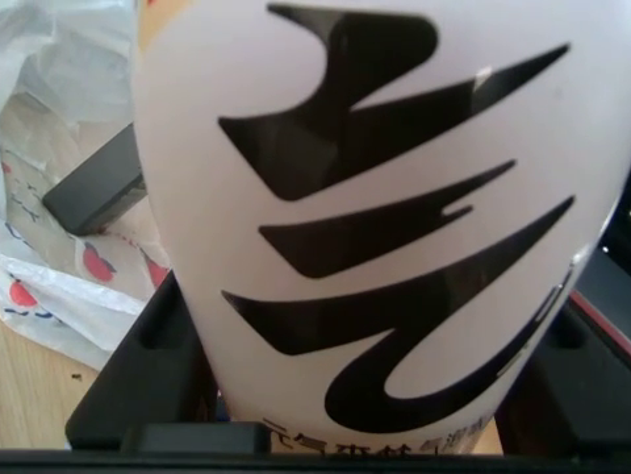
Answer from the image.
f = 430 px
Prompt: does the spot at pixel column 418, row 171 exceed 8.3 centimetres in distance from the camera
Response: no

Prompt: does the spot at pixel column 420, row 432 exceed 5.4 centimetres in distance from the camera
Response: yes

Prompt: does the spot at pixel column 272, row 345 exceed 11 centimetres in distance from the camera
Response: no

Prompt: does the spot at pixel column 500, row 329 exceed 10 centimetres in distance from the camera
Response: no

Prompt: does the spot at pixel column 209, row 37 exceed 6.5 centimetres in distance from the camera
Response: no

Prompt: does the spot at pixel column 84, row 333 exceed 10 centimetres in distance from the camera
Response: yes

Prompt: How far is the spot at pixel column 505, row 399 from where the picture was taken in centimeters? Round it. Number only.
Response: 9

